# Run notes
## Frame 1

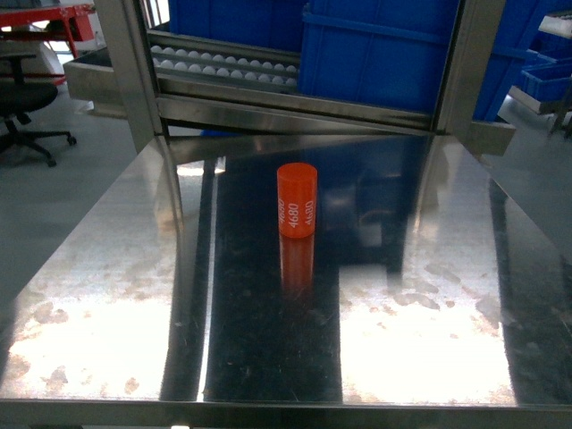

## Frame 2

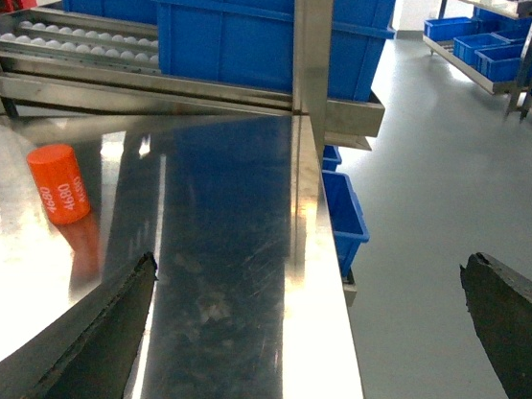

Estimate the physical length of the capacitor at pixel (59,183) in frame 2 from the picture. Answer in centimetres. 9.6 centimeters
